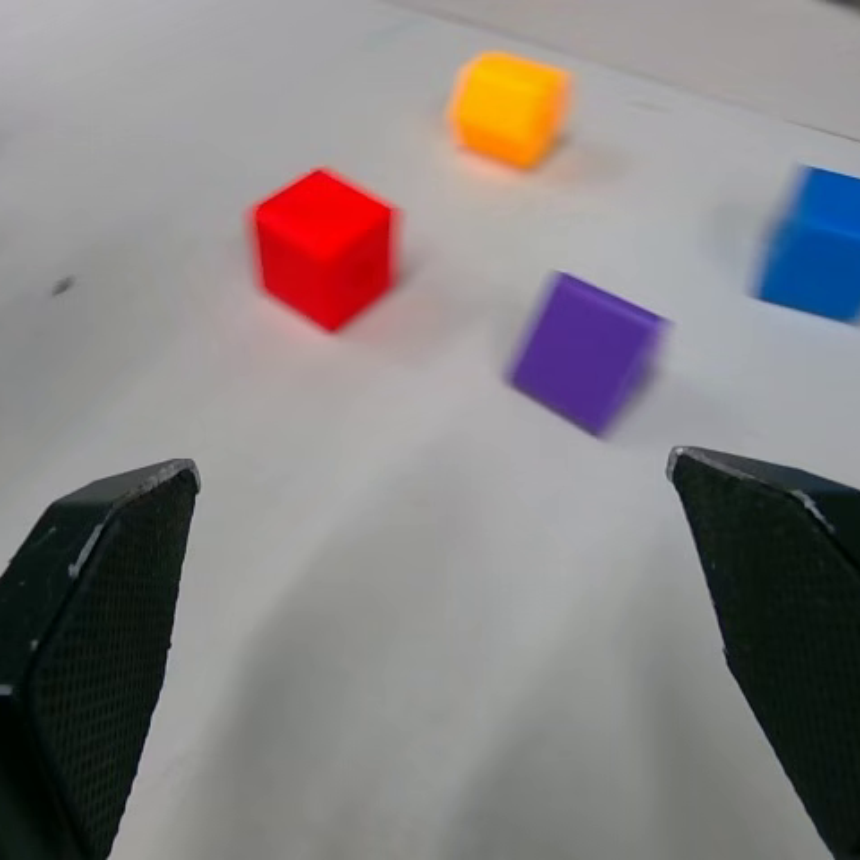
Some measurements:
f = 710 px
Question: If I drag the red block at pixel (321,232) straight away from the purple block at pixel (588,353), which way does it move in the image, left or right?
[A] right
[B] left
Answer: [B] left

Question: Viewing this photo on a small screen that starts at the top and scrolls down, which of the small yellow-orange plastic cube at pixel (513,99) or the purple block at pixel (588,353) comes into view last?
[A] the purple block
[B] the small yellow-orange plastic cube
Answer: [A] the purple block

Question: To bring the red block at pixel (321,232) horizontally closer to the small yellow-orange plastic cube at pixel (513,99), is moving it leftward in the image the wrong way?
[A] no
[B] yes
Answer: [B] yes

